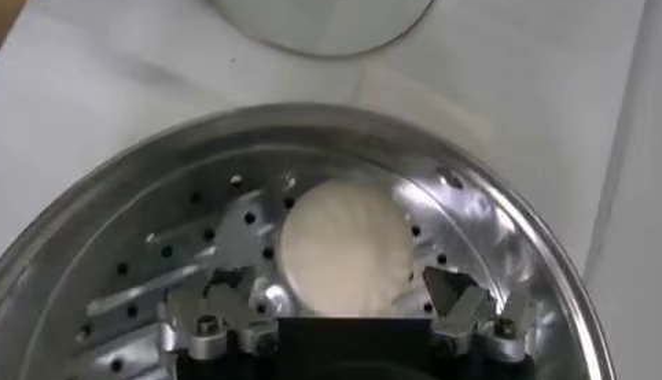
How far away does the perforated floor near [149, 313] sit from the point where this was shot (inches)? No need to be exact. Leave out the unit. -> 10
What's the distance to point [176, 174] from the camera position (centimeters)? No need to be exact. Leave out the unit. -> 24
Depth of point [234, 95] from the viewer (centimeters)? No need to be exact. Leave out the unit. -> 42
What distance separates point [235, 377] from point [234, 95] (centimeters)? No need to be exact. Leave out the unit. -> 32
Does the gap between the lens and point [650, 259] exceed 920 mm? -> No.
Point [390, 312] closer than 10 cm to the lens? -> No.
